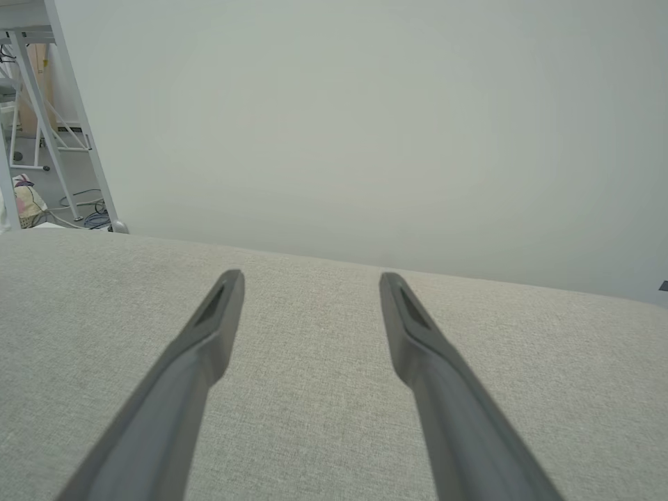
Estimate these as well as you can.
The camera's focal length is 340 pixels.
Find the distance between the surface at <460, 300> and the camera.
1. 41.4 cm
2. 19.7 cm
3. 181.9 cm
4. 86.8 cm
1
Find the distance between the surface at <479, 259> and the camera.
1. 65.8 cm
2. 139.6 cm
1
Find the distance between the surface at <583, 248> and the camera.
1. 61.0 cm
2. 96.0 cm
1
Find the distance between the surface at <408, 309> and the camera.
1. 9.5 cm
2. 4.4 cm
1
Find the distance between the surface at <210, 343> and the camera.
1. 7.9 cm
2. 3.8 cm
1
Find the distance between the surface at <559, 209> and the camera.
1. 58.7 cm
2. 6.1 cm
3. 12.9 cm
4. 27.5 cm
1
